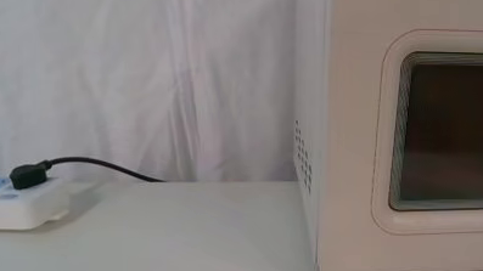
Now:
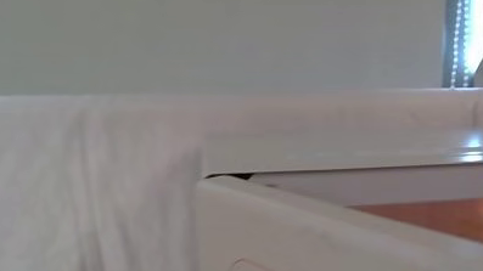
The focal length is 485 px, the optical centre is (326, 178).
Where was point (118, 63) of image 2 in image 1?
out of view
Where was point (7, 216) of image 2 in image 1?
[110, 50]
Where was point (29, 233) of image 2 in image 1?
[129, 68]
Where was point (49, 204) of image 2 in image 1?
[147, 41]
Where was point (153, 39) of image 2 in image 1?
out of view
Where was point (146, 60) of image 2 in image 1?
out of view
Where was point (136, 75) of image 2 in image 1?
out of view
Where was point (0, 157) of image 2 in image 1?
out of view
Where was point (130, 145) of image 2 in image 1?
out of view
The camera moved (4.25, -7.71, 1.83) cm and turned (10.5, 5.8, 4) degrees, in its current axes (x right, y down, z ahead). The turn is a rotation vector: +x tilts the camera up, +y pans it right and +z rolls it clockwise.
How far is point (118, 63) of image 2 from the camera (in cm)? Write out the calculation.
In image 1: out of view, so can't triangulate
Depth ≈ 77.3 cm
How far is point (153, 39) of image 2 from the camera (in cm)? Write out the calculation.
In image 1: out of view, so can't triangulate
Depth ≈ 78.3 cm
